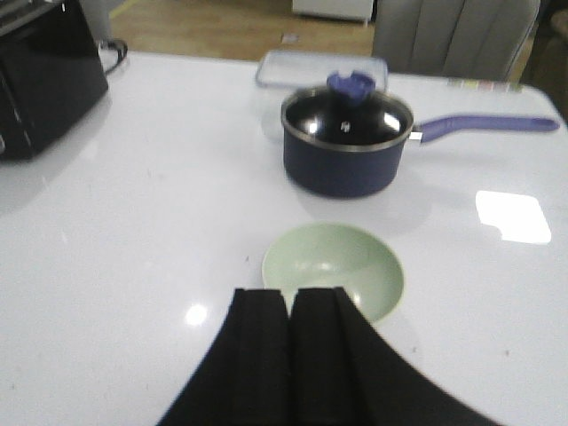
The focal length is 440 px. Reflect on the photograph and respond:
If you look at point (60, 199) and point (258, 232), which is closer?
point (258, 232)

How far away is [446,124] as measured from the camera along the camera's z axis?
568 millimetres

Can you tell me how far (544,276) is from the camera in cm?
49.3

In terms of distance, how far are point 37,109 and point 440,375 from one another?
579 millimetres

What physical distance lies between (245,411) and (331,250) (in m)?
0.403

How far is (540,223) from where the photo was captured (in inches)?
21.95

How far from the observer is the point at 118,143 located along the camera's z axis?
2.171 feet

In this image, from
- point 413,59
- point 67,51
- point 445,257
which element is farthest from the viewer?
point 413,59

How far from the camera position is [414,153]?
0.669 metres

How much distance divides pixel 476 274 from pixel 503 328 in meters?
0.069

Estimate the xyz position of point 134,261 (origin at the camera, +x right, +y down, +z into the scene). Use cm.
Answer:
(-16.4, 6.6, 49.1)

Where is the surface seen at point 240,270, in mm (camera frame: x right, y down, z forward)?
(-45, 75, 485)

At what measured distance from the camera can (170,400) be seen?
0.378 m

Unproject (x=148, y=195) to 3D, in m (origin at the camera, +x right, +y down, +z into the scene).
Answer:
(-0.173, -0.009, 0.574)

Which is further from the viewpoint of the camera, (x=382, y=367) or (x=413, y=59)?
(x=413, y=59)

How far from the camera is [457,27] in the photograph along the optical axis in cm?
147.0

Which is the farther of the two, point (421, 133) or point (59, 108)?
point (59, 108)

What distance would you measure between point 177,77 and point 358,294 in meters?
0.578

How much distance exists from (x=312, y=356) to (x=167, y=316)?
0.379m

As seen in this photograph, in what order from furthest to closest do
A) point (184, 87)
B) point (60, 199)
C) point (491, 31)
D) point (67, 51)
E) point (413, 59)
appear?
point (413, 59) → point (491, 31) → point (184, 87) → point (67, 51) → point (60, 199)

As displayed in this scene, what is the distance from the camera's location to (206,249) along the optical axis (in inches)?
19.94

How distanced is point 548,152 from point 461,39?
0.956m

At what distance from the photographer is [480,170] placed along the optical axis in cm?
63.9
